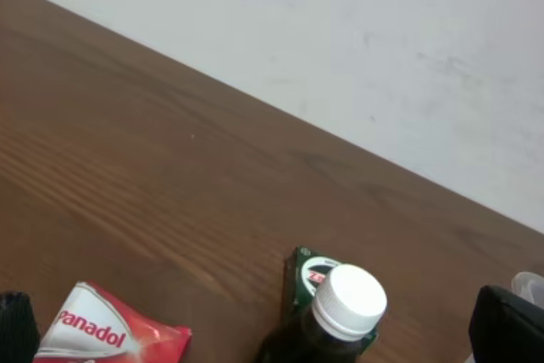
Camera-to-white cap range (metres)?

around 0.204 meters

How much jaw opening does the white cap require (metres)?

around 0.029 meters

